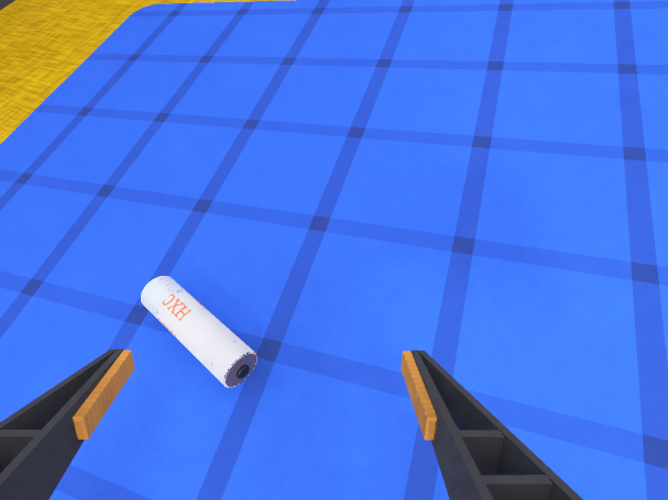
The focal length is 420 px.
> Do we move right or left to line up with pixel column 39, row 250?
left
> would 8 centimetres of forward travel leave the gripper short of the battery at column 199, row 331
no
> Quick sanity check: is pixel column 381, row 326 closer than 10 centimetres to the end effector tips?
yes
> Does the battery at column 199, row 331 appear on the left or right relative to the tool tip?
left
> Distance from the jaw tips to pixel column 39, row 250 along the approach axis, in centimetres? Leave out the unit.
10.0
